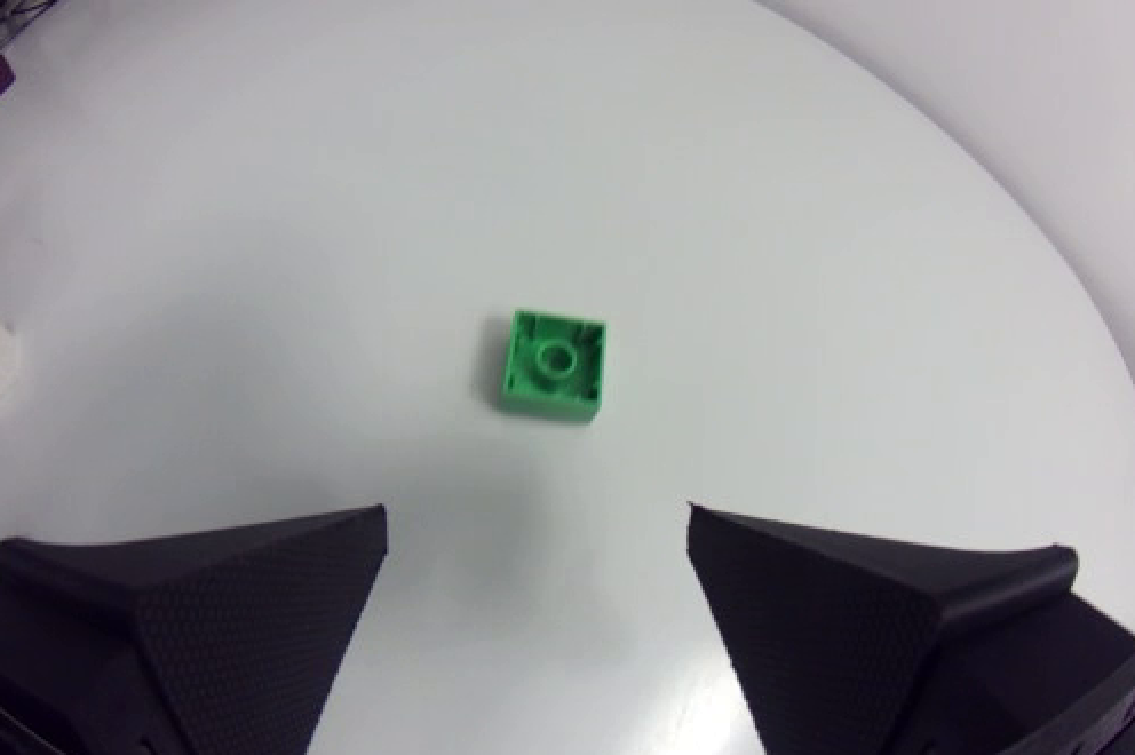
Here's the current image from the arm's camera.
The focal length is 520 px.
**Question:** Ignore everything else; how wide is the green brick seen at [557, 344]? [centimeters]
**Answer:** 3.3 cm or so.

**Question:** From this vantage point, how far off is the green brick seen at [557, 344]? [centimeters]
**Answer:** Approximately 17.4 cm.

